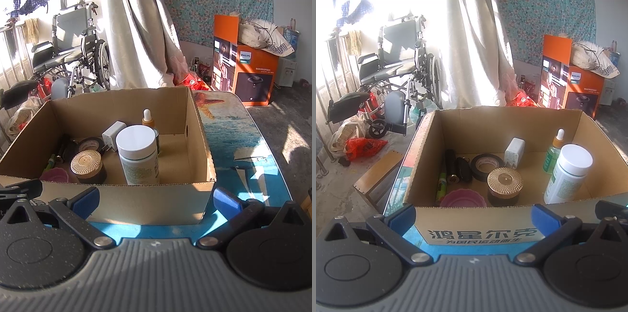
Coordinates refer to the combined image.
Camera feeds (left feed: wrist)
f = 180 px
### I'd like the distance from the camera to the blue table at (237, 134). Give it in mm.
That's 403 millimeters.

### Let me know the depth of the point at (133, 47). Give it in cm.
That's 114.4 centimeters.

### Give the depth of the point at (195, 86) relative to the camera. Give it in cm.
About 143.0 centimeters from the camera.

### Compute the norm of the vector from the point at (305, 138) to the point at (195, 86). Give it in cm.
It's about 104.1 centimeters.

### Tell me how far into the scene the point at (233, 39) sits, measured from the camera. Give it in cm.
Somewhere near 104.0 centimeters.

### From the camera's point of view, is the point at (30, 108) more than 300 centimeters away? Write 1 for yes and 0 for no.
0

